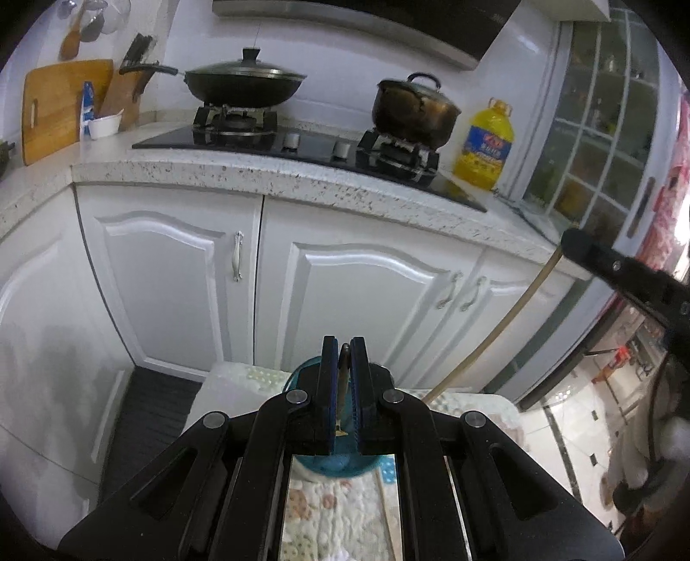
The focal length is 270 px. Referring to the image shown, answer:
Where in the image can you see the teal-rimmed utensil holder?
(339, 466)

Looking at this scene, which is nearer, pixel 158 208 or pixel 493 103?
pixel 158 208

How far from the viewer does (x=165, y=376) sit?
0.733 meters

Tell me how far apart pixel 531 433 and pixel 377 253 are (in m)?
1.216

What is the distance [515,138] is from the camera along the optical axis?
0.826 m

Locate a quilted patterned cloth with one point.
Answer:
(337,518)

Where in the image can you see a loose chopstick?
[388,514]

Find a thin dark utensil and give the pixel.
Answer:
(344, 389)

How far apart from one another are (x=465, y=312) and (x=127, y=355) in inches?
40.36

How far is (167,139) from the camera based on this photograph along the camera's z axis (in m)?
0.399

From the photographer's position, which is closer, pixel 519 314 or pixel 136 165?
pixel 136 165

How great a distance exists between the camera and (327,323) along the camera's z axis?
0.596 m

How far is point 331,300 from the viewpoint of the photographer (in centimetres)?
55.2

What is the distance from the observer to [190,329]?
589mm

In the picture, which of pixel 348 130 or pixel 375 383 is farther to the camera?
pixel 348 130

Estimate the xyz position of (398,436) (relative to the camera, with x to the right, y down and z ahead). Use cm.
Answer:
(1.6, 4.3, 6.5)

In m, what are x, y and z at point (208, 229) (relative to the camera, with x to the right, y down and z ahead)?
(-0.238, -0.094, 0.426)

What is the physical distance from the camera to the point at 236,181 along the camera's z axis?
359mm

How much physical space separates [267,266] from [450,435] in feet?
1.523

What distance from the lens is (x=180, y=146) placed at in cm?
37.5

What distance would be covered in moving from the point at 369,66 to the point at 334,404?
38.85 inches
